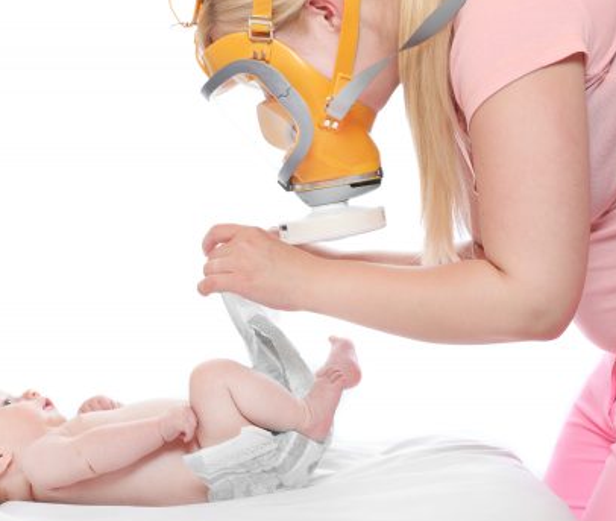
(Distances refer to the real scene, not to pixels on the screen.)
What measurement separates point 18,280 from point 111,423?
1660 mm

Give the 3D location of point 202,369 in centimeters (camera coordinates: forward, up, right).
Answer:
(198, -16, -16)

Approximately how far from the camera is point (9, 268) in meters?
3.68

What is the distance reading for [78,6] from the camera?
371cm

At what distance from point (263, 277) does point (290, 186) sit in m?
0.22

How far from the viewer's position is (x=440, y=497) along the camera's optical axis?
6.00ft

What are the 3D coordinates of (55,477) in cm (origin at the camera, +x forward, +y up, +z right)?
(202, -32, -38)

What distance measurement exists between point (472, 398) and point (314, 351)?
535 millimetres

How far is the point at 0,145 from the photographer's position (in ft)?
12.2

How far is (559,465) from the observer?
2162 mm

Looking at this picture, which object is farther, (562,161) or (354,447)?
(354,447)

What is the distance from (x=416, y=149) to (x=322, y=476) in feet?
1.73

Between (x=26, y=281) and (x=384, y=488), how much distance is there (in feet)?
6.48

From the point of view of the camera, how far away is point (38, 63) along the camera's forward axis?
3709mm

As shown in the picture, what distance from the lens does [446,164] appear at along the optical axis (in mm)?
1870

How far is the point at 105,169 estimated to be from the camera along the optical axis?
3.72m

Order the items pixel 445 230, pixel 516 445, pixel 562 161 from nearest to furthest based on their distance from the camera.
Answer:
pixel 562 161, pixel 445 230, pixel 516 445

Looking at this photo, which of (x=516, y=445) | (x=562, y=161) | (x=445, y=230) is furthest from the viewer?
(x=516, y=445)

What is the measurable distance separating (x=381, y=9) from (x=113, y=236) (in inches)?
79.1

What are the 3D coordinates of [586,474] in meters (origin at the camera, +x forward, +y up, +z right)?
(2.12, -0.34, 0.44)

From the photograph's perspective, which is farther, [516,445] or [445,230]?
[516,445]

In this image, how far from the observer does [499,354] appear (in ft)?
12.3
